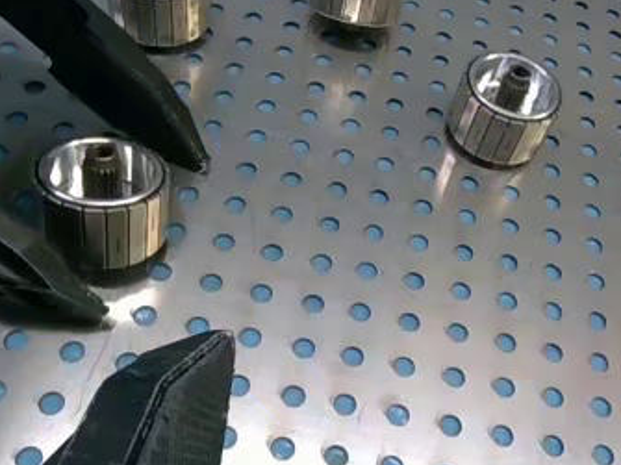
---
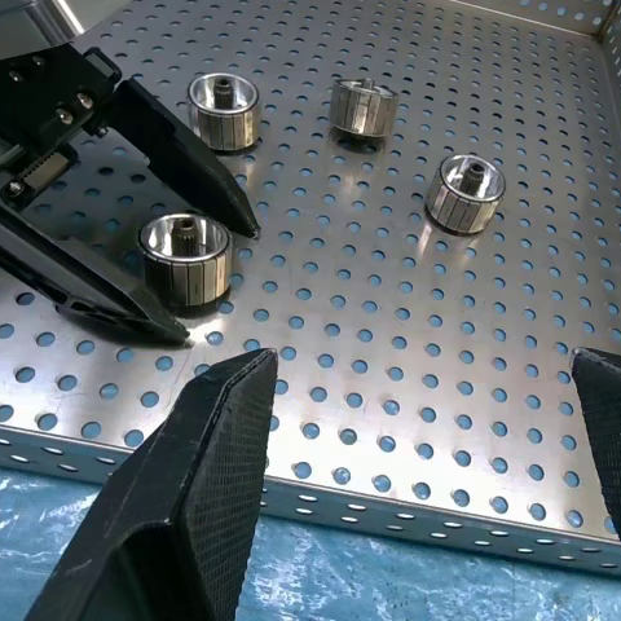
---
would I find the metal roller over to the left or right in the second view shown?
Left.
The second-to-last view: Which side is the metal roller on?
Left.
